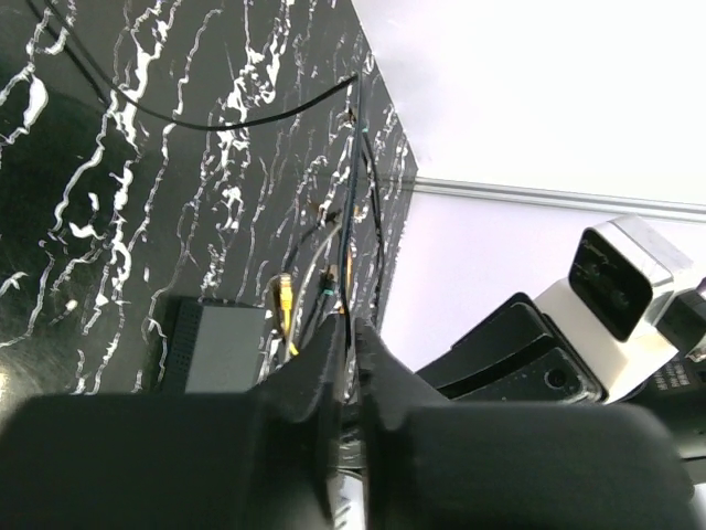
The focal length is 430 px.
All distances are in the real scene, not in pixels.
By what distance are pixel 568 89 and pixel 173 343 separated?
1.992 feet

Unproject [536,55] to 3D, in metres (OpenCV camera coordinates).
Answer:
(0.240, -0.281, 0.561)

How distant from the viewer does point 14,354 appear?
24.7 cm

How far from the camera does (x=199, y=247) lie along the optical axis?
373mm

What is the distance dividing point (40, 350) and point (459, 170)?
84.6cm

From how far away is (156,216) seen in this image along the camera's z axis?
32.4 cm

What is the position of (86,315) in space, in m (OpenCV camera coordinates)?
(-0.179, 0.031, 0.284)

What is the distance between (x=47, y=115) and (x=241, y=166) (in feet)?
0.584

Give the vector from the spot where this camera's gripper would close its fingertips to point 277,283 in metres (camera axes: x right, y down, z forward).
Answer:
(-0.088, -0.003, 0.352)

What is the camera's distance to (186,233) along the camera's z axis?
1.168ft

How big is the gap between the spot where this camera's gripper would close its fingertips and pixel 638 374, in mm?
138

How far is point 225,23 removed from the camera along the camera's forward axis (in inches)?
14.01

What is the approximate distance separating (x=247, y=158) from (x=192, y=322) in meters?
0.164

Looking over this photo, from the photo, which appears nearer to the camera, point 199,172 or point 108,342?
point 108,342

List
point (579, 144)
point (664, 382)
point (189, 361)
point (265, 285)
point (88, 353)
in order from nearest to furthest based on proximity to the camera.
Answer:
point (664, 382), point (88, 353), point (189, 361), point (265, 285), point (579, 144)

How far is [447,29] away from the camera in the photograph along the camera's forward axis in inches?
22.06

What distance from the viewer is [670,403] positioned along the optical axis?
0.703ft

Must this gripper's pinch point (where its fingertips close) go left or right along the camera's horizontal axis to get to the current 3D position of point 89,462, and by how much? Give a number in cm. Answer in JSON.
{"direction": "left", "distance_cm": 1.7}

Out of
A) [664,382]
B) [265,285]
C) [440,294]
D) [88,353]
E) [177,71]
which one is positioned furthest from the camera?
[440,294]

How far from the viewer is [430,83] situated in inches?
26.67

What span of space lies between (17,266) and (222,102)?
0.677 ft

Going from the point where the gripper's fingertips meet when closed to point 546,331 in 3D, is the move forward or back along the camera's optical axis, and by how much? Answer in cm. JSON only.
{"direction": "forward", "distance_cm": 4.3}

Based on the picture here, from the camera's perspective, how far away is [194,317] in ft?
1.175

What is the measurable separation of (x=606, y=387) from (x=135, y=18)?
347 millimetres

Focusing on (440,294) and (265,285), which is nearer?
(265,285)

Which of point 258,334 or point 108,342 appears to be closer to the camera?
point 108,342

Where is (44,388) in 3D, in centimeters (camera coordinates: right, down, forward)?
(-19.4, 7.4, 26.6)
